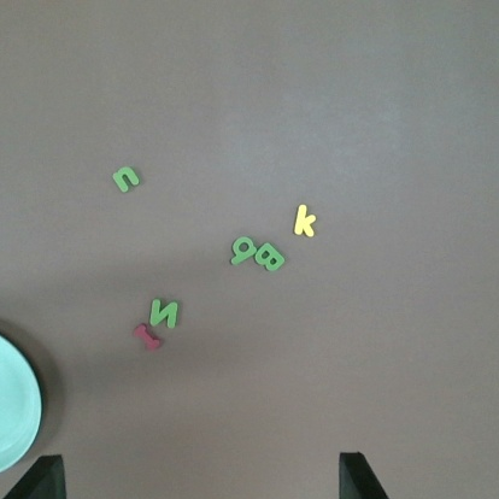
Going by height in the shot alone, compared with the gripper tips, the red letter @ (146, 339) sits higher.
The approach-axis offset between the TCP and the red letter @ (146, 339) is 15.2 inches.
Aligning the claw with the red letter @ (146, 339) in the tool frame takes 3.5 inches to the left and 1.6 inches down.
